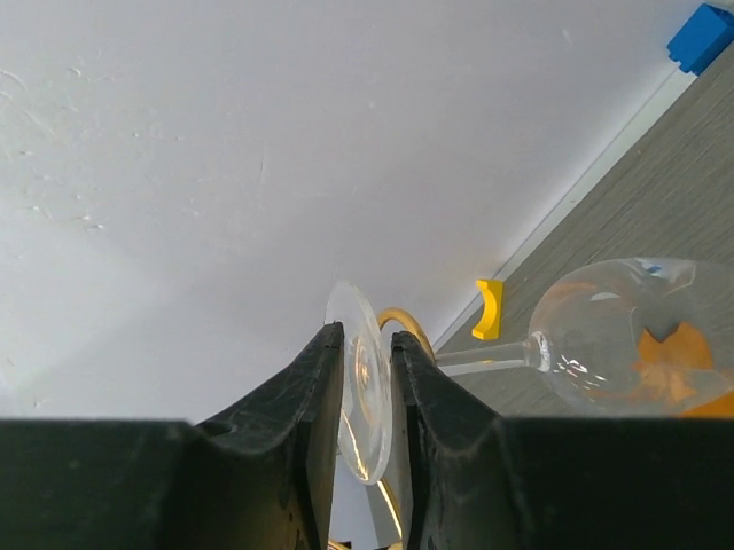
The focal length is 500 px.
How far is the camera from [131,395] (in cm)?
72.8

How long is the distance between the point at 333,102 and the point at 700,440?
1.247ft

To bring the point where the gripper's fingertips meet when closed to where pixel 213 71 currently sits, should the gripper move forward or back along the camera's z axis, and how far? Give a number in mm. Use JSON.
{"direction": "forward", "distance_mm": 189}

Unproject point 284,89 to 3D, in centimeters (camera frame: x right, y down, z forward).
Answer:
(-6.0, -13.5, 36.3)

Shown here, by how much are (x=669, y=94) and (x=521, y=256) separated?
0.770ft

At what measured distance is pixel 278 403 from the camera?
0.085m

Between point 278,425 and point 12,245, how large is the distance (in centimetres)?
46.8

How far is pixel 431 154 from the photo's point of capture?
1.488ft

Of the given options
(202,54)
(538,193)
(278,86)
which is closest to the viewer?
(202,54)

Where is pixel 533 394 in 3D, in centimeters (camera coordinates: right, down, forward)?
(19.8, 14.2, 58.2)

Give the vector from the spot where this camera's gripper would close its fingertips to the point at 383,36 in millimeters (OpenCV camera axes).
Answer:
(12, -185, 196)

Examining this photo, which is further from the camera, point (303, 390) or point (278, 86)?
point (278, 86)

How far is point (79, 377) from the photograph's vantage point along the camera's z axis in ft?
2.129

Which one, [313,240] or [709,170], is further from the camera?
[313,240]

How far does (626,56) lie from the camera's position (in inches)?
16.19

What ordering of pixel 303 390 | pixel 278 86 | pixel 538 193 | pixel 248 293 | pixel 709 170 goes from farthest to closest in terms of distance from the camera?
1. pixel 248 293
2. pixel 538 193
3. pixel 709 170
4. pixel 278 86
5. pixel 303 390

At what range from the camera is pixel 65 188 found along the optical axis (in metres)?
0.394

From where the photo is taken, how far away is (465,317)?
0.720 metres

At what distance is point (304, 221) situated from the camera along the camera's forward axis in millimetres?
491

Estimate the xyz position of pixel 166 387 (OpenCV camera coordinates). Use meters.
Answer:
(-0.294, 0.166, 0.731)

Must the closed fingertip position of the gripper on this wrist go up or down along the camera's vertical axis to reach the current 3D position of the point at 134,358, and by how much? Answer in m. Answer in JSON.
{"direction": "down", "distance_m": 0.090}

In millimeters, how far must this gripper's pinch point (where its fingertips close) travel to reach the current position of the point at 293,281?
433

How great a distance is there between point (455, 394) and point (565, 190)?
50.1cm

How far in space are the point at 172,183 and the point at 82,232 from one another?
99 mm

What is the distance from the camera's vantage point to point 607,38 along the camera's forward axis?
0.393m

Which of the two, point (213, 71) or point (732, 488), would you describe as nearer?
point (732, 488)

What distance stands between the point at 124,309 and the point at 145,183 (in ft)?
0.659
